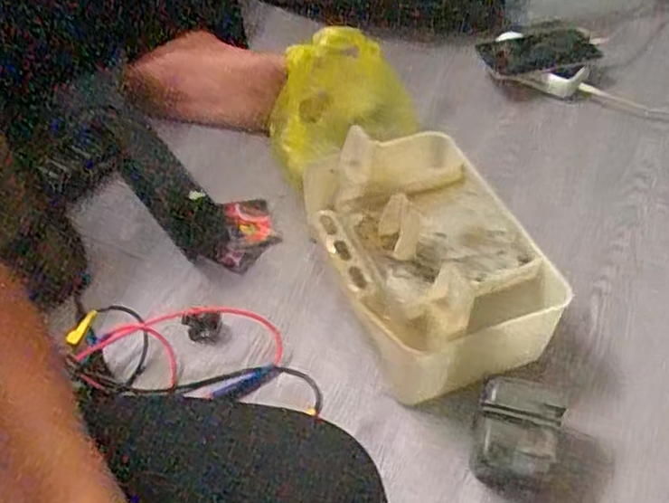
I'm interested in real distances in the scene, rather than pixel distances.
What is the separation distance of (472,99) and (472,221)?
39.8 centimetres

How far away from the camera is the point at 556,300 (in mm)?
556

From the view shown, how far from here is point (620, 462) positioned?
557 mm

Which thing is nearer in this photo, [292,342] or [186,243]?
[292,342]

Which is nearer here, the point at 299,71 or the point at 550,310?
the point at 550,310

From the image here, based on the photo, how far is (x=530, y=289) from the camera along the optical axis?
1.873ft

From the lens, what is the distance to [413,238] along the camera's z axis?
0.606 m

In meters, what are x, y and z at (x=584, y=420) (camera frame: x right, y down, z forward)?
(0.214, 0.145, 0.584)

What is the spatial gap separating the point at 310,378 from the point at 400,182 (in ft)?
0.675

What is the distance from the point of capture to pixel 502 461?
50.7 cm

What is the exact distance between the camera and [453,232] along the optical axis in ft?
2.095

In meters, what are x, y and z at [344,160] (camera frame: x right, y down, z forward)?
(0.010, -0.088, 0.664)

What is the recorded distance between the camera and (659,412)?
588mm

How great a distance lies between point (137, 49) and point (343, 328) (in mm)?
416

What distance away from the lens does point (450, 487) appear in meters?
0.536

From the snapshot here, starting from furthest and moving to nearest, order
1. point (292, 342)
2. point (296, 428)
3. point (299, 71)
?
point (299, 71) → point (292, 342) → point (296, 428)

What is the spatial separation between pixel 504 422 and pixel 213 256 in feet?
1.124

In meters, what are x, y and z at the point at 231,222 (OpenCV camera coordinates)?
(-0.109, -0.031, 0.725)

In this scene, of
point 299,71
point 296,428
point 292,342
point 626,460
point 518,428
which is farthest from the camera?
point 299,71

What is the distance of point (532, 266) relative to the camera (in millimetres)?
594

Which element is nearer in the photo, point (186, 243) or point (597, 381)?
point (597, 381)

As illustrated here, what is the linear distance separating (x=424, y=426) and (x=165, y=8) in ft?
1.725

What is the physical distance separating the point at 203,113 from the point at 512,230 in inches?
15.69
